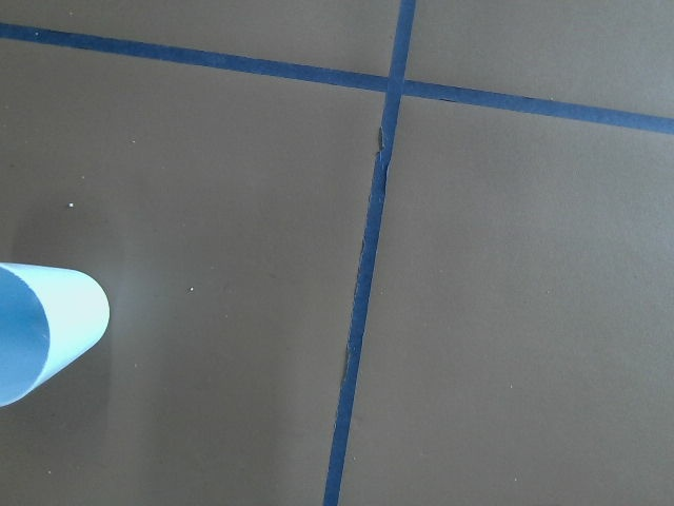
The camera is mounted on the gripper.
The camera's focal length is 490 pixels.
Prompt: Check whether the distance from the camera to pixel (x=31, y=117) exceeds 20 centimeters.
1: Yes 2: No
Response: 1

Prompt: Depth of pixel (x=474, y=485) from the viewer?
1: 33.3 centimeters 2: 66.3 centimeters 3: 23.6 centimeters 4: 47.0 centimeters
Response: 1

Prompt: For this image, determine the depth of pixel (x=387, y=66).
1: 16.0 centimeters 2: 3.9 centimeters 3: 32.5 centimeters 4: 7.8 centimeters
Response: 3

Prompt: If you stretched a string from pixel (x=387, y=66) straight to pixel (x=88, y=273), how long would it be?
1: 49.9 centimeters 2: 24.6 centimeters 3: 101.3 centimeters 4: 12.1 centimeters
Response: 2

